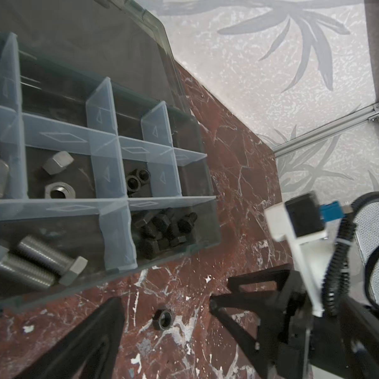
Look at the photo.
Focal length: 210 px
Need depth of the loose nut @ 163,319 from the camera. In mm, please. 277 mm
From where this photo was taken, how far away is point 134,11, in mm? 391 mm
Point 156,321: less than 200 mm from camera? no
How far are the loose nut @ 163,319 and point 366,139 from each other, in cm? 72.6 cm
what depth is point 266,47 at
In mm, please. 448 mm
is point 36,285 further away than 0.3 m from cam no
